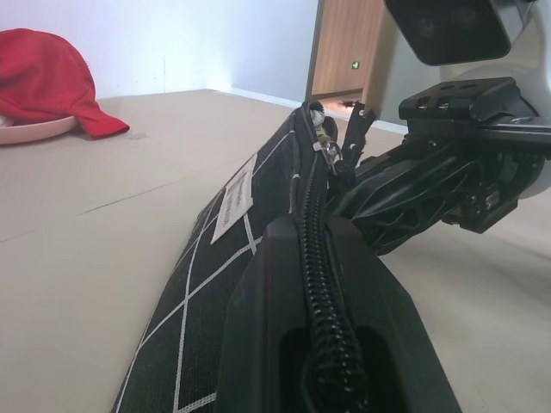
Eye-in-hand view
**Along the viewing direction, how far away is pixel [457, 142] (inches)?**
Close to 5.4 in.

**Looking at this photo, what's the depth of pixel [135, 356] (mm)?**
Pixel [135, 356] sits about 144 mm away.

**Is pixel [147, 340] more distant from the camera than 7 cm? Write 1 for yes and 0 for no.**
1

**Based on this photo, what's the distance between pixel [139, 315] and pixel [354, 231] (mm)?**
I'd say 150 mm.

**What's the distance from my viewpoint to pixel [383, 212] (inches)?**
Depth: 4.9 in.

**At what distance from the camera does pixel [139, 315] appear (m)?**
Looks like 0.183 m.

